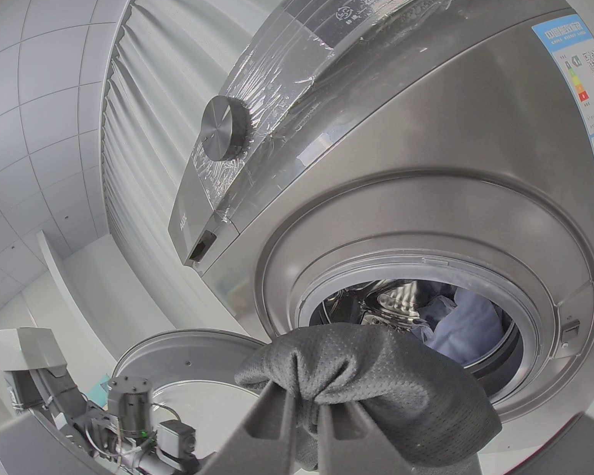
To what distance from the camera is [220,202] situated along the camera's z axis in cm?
21.0

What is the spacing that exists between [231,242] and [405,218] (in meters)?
0.20

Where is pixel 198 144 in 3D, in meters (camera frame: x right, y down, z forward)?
(-0.114, -0.110, 0.210)

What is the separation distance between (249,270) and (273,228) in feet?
0.30

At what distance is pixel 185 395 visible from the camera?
24.9 cm

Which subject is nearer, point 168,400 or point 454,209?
point 454,209

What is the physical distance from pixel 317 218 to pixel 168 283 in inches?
100.32

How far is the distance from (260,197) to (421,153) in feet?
0.45

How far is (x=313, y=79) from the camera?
11.0 cm

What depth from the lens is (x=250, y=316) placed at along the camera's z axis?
33.2 centimetres

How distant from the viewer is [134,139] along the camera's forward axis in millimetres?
1194

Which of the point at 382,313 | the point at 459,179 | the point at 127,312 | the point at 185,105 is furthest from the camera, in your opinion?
the point at 127,312

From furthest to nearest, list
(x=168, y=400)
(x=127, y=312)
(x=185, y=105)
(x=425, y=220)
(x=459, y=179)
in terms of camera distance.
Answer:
(x=127, y=312) > (x=185, y=105) > (x=168, y=400) > (x=425, y=220) > (x=459, y=179)

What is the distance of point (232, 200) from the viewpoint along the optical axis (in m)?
0.20

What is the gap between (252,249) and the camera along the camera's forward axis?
0.770 ft

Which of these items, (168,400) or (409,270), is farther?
(168,400)

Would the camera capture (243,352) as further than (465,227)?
Yes

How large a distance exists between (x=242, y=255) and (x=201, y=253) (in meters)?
0.11

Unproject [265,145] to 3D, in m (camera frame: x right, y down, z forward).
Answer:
(-0.025, -0.074, 0.153)

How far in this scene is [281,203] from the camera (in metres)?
0.18

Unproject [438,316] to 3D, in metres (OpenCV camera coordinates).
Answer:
(0.339, 0.182, 0.388)

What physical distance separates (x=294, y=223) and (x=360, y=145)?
0.09 metres

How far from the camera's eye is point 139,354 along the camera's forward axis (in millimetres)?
246
